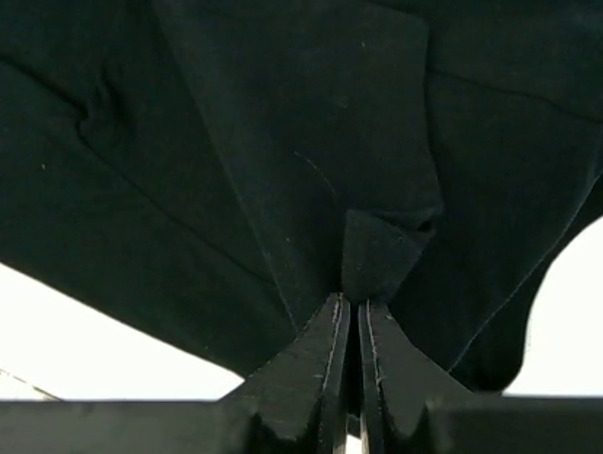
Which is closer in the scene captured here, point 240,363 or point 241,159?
point 241,159

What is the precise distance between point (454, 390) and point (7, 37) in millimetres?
320

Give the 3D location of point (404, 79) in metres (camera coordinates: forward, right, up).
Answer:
(0.275, 0.050, 0.072)

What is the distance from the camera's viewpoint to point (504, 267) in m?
0.276

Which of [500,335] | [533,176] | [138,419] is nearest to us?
[138,419]

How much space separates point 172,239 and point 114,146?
6.0cm

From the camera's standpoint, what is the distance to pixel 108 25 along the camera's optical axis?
1.005ft

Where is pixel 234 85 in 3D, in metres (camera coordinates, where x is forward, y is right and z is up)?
(0.282, -0.032, 0.069)

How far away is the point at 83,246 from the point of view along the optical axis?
344 mm

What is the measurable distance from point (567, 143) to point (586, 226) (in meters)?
0.056

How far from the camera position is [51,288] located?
1.188 feet

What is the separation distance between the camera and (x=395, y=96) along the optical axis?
0.276 metres

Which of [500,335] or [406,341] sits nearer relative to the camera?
[406,341]

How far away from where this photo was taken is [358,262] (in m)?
0.146

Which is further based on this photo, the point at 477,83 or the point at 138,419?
the point at 477,83

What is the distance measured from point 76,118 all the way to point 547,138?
0.247 meters

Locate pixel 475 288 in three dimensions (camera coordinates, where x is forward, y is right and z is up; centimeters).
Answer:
(27.7, 8.6, -3.1)

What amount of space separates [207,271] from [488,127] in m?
0.176

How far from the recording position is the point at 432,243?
0.913ft

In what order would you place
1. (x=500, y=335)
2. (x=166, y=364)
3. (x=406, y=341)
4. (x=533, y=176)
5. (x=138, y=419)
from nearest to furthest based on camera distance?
1. (x=138, y=419)
2. (x=406, y=341)
3. (x=533, y=176)
4. (x=500, y=335)
5. (x=166, y=364)

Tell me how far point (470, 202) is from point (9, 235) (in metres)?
0.264

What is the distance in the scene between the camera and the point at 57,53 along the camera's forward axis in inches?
12.41

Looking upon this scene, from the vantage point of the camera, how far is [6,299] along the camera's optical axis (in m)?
0.369
